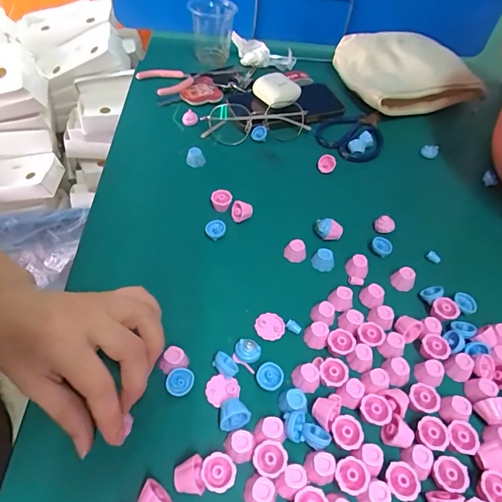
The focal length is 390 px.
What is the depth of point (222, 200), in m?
0.37
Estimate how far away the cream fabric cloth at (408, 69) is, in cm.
54.4
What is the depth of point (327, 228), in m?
0.36
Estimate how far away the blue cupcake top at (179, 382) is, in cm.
27.0
